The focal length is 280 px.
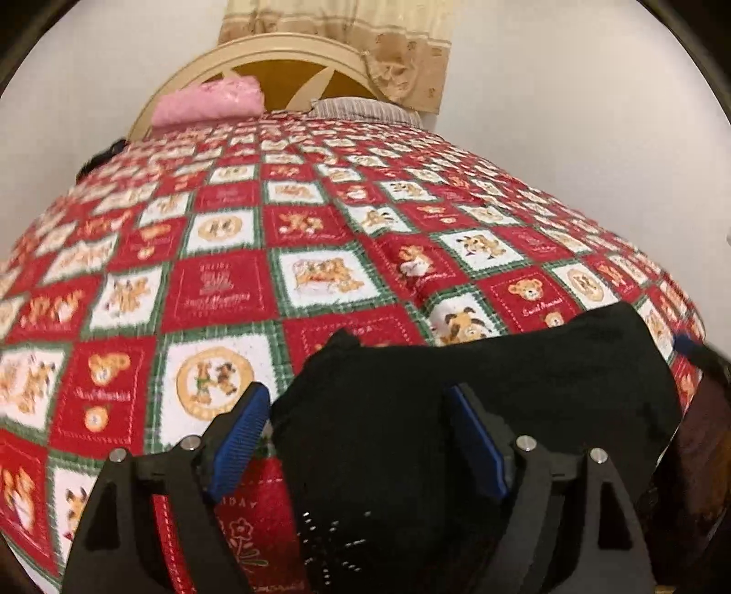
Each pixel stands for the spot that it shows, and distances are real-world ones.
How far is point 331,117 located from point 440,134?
0.97 m

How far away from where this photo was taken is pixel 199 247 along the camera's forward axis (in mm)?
245

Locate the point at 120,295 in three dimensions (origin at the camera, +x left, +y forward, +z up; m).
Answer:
(0.213, 0.185, 0.015)

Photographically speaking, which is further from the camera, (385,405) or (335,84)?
(335,84)

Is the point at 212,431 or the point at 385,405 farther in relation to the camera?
the point at 385,405

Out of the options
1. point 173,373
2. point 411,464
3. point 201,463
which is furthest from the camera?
point 173,373

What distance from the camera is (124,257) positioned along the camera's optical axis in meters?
0.22

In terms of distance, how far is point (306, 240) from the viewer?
27.4 cm

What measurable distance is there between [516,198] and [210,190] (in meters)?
0.65

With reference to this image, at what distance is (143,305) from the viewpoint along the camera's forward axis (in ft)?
0.60

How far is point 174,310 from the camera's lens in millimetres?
184

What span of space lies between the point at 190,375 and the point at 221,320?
4.9 cm

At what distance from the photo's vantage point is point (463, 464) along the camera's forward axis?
0.09 meters

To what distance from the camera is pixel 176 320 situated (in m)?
0.18

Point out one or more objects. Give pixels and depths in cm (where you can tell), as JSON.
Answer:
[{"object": "striped pillow", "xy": [366, 110], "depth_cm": 120.6}, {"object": "pink pillow", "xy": [210, 103], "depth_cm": 88.2}, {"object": "cream headboard", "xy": [256, 55]}]

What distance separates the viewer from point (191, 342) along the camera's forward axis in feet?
0.55

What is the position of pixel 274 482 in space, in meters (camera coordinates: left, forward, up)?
(0.041, 0.114, -0.083)

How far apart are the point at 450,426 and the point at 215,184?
1.408 ft
